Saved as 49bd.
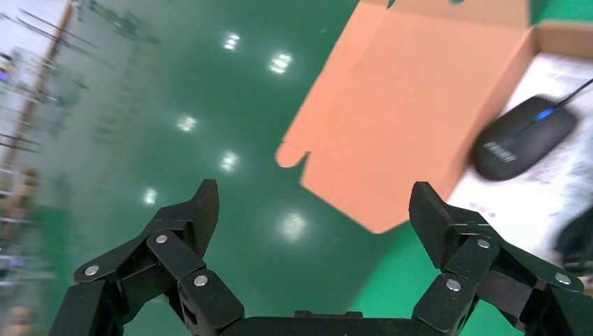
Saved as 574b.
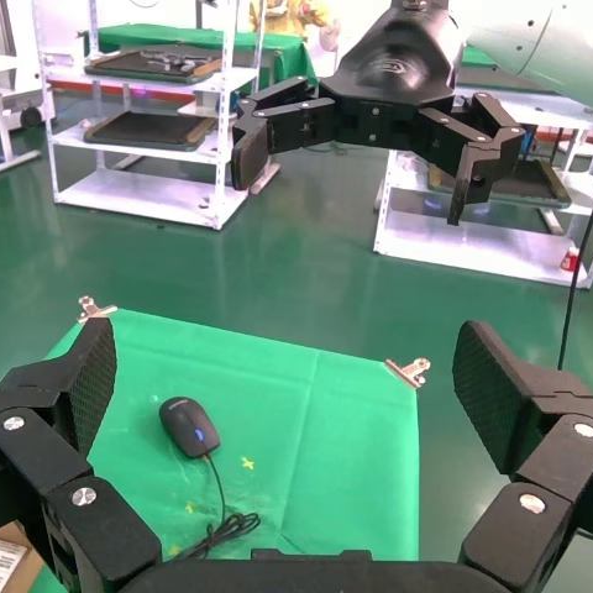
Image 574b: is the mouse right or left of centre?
left

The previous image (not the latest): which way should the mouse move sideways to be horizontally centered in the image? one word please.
left

